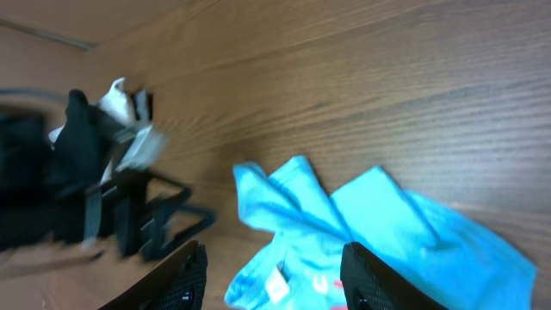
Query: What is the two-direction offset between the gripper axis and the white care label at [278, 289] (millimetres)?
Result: 6 millimetres right, 226 millimetres down.
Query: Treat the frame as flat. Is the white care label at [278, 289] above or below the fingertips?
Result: Below.
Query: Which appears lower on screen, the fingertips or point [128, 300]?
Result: Point [128, 300].
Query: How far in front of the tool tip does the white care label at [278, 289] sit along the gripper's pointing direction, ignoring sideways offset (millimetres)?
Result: 173 millimetres.
